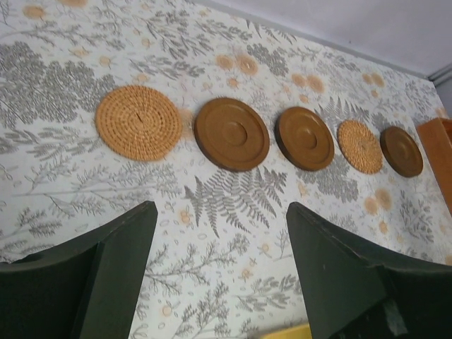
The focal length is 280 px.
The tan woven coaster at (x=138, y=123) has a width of nine centimetres.
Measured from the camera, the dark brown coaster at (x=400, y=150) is fifty-four centimetres away.
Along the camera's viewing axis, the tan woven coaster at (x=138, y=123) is thirty-two centimetres out.
